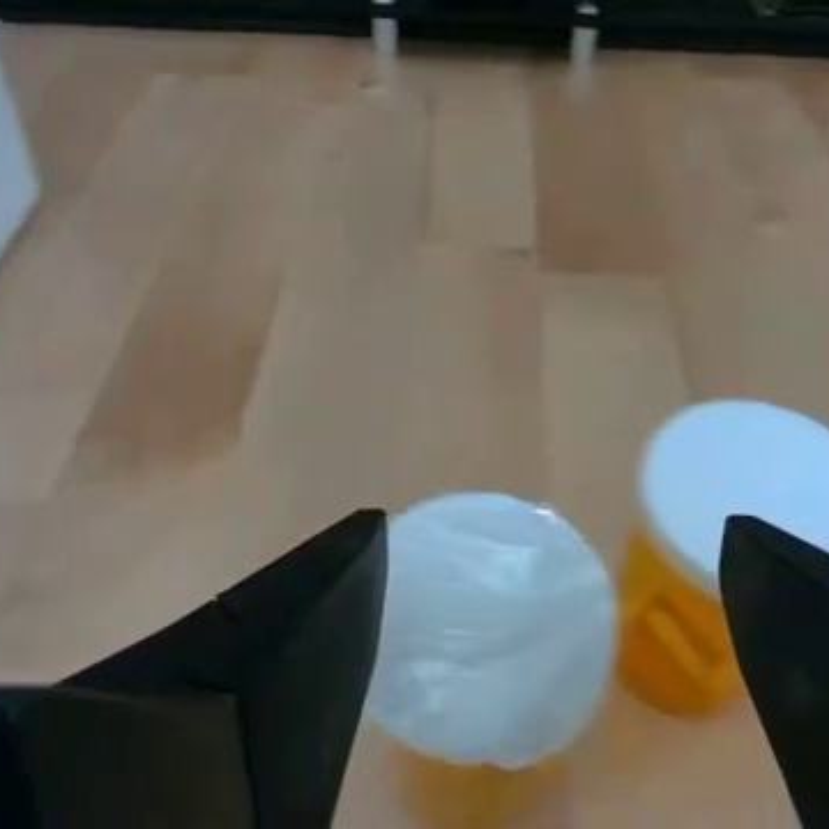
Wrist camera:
### Does the TCP fall short of the white cap at pixel <744, 459> after 17 mm along its heading? Return a boolean.
true

### Aligning with the white cap at pixel <744, 459>. Lateral correction? Vertical correction? Use mm. Roughly is fine.
right: 37 mm / up: 2 mm

